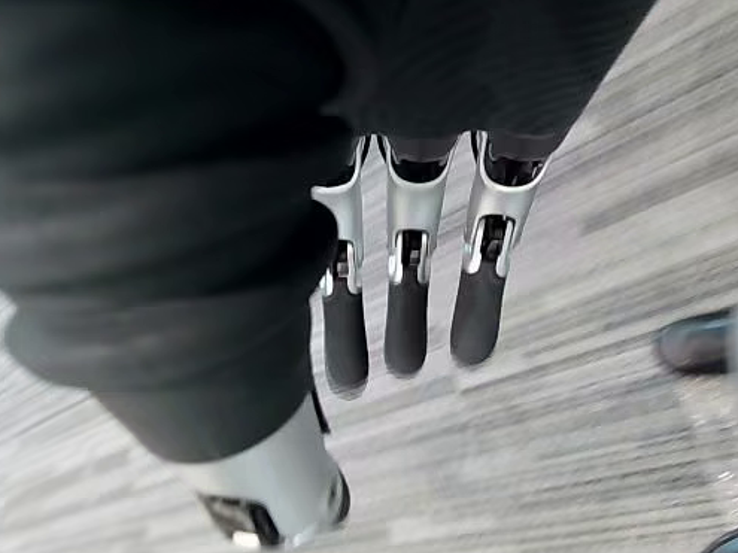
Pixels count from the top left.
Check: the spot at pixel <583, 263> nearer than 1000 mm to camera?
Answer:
yes
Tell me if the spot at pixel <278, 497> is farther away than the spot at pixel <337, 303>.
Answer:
no
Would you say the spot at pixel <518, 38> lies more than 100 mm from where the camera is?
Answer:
no
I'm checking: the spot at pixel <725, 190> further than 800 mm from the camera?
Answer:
no
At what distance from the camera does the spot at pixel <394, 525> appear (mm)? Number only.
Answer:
675
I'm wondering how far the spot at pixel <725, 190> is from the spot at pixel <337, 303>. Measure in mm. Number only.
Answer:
559
